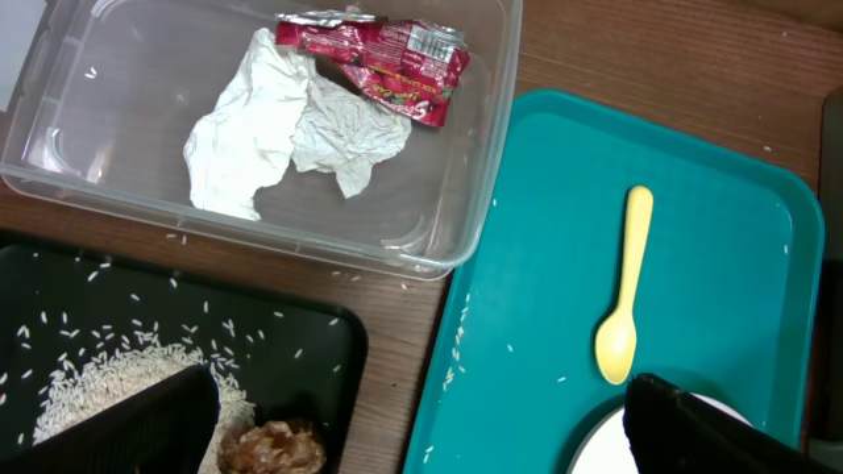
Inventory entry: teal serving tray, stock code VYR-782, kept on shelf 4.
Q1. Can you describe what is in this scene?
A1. A clear plastic container holding crumpled white tissues and a shiny red wrapper sits on a brown wood-grain surface. Next to it is a teal tray with a yellow spoon and a partly hidden white round object, and a black tray holds a pile of white rice-like grains and a brown, shiny lump. Some loose grains are scattered around, and two dark gripper fingers reach in from the bottom.

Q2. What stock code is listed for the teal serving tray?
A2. The stock code listed for the teal serving tray is VYR-782.

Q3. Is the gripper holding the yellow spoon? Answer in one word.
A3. No

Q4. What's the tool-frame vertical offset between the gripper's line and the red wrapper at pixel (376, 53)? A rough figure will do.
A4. That's 56 mm up, gripper frame.

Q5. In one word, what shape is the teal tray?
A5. Rectangular

